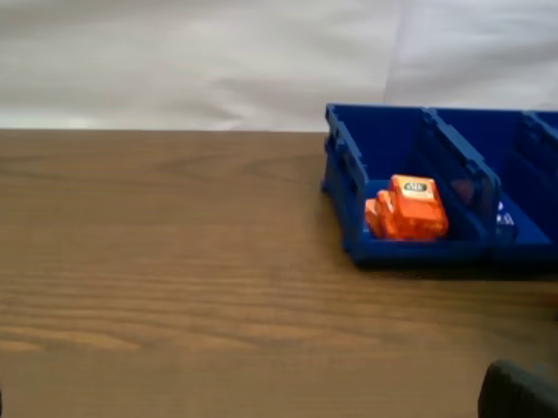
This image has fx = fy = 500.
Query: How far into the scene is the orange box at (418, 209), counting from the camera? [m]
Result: 0.390 m.
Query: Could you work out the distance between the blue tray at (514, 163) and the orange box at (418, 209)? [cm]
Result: 17.5 cm.
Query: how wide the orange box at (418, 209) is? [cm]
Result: 3.7 cm.
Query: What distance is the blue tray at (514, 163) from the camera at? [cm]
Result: 49.2 cm.
